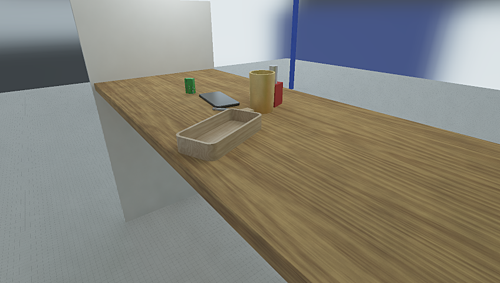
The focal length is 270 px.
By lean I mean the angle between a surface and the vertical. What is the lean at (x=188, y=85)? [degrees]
0

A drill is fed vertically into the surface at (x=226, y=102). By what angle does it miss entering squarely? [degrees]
2

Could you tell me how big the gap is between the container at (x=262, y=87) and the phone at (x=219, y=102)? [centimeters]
4.7

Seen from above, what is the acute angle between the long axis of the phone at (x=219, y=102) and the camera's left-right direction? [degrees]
62

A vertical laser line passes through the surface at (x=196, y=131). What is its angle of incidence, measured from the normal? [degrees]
90

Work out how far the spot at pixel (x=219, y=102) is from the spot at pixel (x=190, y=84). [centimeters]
17.3

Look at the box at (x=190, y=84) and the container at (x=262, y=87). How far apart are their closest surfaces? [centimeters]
25.4

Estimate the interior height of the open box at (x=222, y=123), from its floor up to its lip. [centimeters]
2.9

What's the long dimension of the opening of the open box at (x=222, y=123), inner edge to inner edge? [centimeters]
18.4

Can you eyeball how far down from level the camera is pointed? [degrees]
25

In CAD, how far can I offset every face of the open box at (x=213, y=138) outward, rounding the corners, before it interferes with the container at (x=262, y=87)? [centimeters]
8.0

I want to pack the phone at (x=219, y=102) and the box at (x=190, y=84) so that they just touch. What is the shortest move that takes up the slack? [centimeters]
3.8

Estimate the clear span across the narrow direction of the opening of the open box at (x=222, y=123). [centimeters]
8.3

